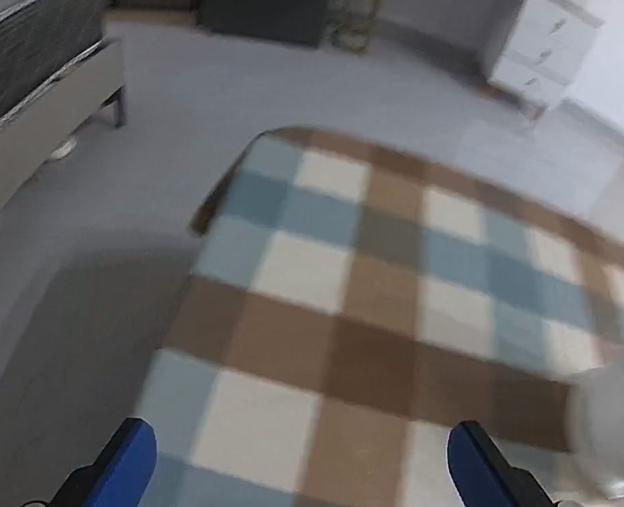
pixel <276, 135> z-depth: 42 cm
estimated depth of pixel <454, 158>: 117 cm
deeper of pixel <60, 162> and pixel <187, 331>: pixel <60, 162>
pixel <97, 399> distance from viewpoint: 53 cm
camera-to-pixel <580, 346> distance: 32 cm
